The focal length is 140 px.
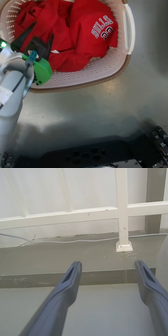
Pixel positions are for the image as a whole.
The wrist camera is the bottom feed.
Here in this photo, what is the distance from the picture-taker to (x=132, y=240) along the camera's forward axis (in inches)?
24.84

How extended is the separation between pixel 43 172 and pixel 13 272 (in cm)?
50.9

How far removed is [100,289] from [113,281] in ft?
0.189

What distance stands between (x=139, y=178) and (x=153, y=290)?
2.422ft

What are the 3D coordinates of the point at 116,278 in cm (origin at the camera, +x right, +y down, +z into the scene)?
(12.5, 10.2, 49.9)

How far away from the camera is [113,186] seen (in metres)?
0.676

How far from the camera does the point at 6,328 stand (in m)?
0.469

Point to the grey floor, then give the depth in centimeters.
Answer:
(98, 254), 58.8 centimeters

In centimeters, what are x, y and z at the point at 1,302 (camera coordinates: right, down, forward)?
(-32.7, 20.1, 57.8)

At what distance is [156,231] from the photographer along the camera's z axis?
675mm

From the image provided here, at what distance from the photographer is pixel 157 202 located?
0.469 m

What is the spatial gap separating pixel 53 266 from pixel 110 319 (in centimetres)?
31.0

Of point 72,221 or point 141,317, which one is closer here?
point 141,317

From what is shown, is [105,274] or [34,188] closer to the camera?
[105,274]

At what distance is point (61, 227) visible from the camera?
0.857 metres

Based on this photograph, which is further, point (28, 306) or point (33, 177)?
point (33, 177)

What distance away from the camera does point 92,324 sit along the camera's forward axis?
40.9 cm

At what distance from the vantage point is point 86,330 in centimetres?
39.7

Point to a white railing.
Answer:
(120, 210)
